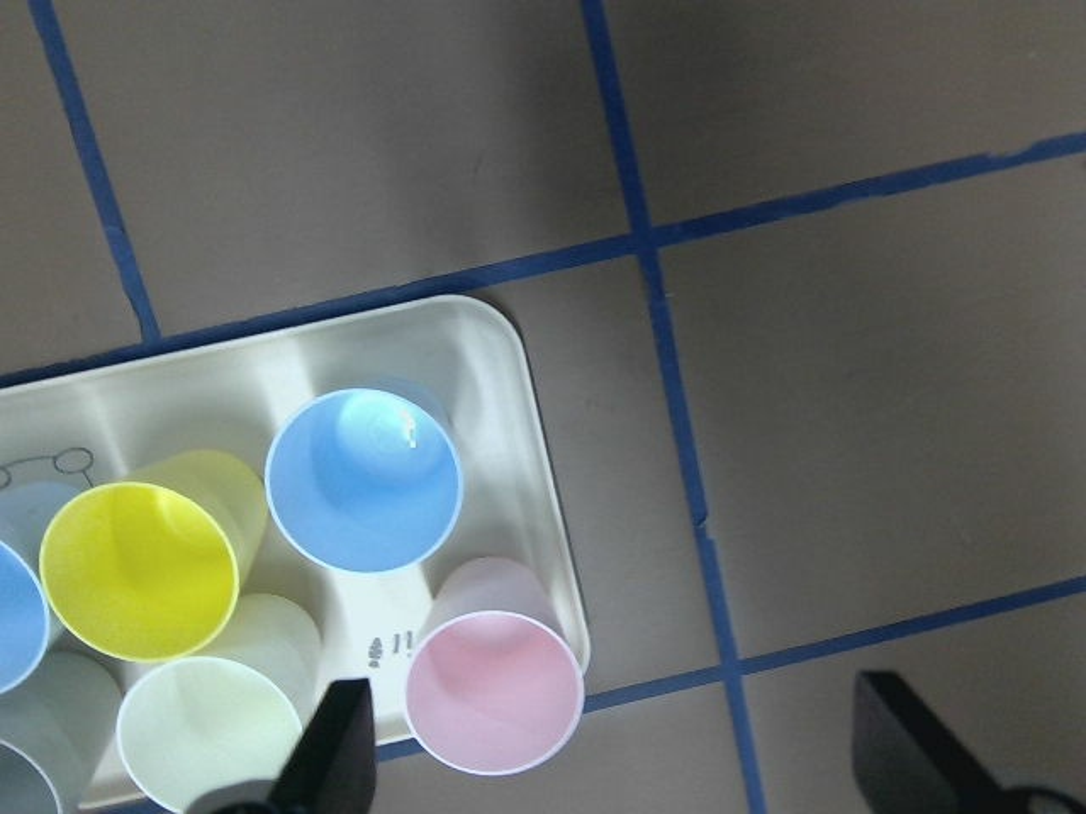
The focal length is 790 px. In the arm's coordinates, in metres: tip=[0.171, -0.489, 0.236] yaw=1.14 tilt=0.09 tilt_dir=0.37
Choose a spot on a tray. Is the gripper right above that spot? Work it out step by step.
Tray: at (85, 428)
Going straight down, the gripper lands at: (543, 441)
Error right in the picture ~ -0.220 m
Error up in the picture ~ 0.016 m
Picture right, in the arm's axes = (cos(yaw), sin(yaw)) = (cos(1.14), sin(1.14)) = (0.418, 0.909)
Picture up, in the arm's axes = (-sin(yaw), cos(yaw)) = (-0.909, 0.418)
Move = error right * picture right + error up * picture up = -0.220 * (0.418, 0.909) + 0.016 * (-0.909, 0.418) = (-0.107, -0.193) m
New position = tip + move = (0.171, -0.489) + (-0.107, -0.193) = (0.064, -0.682) m
Length of the move = sqrt((-0.107)**2 + (-0.193)**2) = 0.221 m
Lined up (within 0.02 m)? 0.221 >= 0.02, so no
